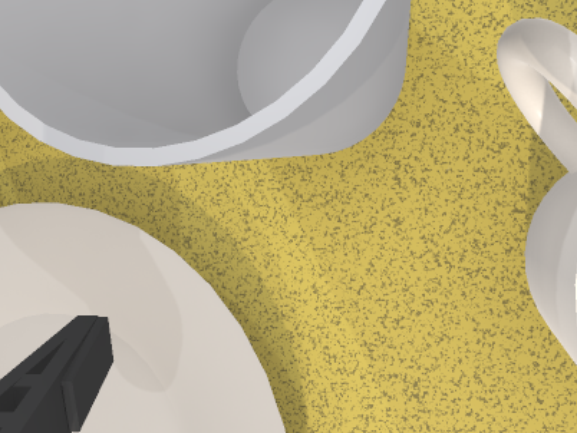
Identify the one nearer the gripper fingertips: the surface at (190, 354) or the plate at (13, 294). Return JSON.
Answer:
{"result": "surface at (190, 354)"}
